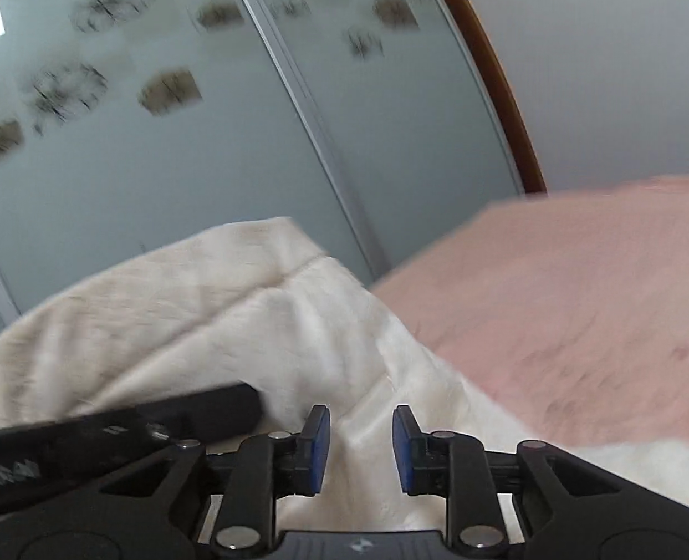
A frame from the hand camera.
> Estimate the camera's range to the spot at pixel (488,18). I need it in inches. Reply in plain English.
Estimated at 50.0 inches.
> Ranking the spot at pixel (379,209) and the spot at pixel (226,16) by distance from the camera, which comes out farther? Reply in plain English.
The spot at pixel (379,209) is the farther one.
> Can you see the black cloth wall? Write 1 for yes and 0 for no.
0
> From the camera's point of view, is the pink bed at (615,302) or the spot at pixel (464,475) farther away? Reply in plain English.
The pink bed at (615,302) is further away.
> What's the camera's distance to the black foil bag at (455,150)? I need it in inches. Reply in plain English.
This photo doesn't show any black foil bag.
